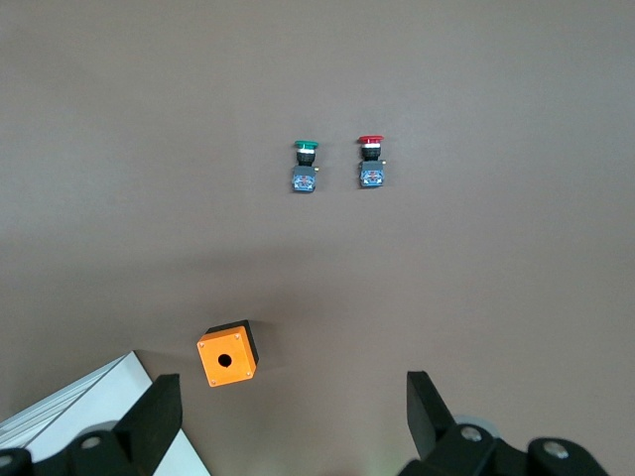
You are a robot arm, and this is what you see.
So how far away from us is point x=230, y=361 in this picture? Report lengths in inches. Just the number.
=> 24.4
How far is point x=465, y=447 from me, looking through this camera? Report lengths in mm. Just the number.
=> 99
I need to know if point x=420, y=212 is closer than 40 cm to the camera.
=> no
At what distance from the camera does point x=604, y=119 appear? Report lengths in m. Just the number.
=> 0.603
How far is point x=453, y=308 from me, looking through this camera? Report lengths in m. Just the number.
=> 0.654
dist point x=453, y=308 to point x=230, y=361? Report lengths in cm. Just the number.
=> 38.3
